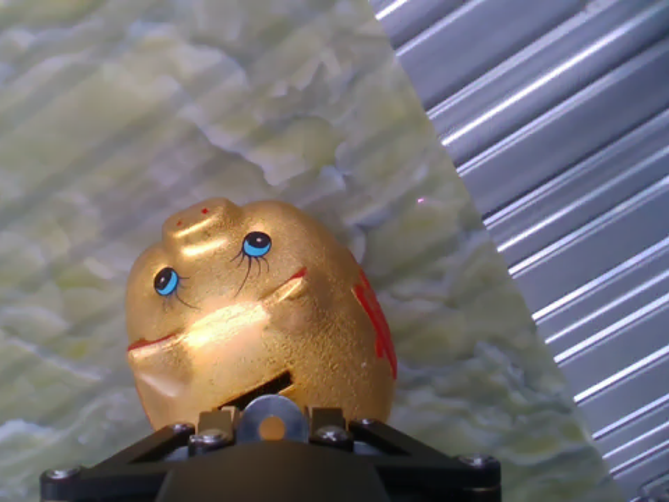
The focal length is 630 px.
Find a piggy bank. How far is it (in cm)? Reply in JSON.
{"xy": [255, 318], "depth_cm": 26.5}
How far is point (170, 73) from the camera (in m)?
0.328
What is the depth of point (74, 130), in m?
0.335
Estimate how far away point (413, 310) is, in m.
0.396
